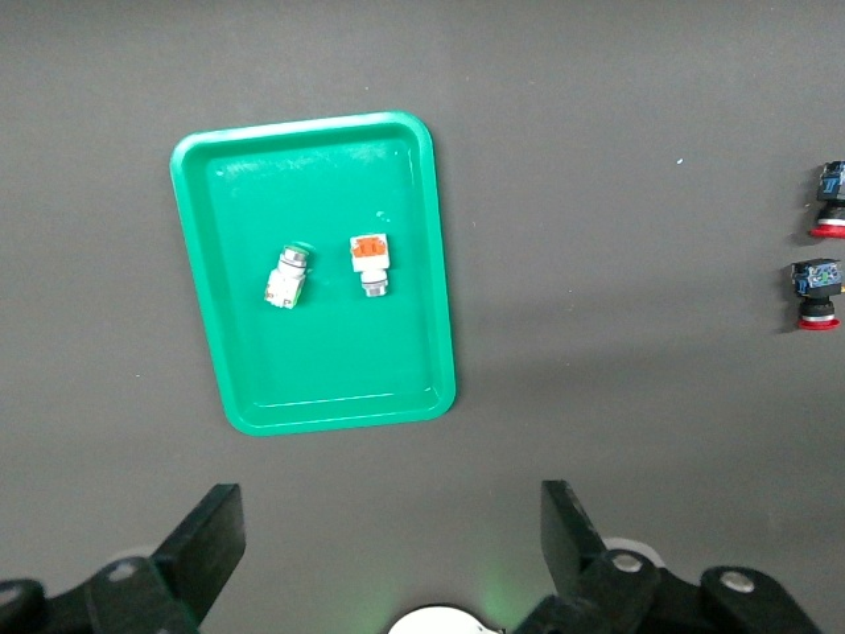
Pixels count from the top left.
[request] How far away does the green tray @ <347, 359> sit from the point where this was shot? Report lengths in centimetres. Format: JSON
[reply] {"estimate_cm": 59.3}
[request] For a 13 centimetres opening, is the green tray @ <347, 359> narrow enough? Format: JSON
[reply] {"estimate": false}
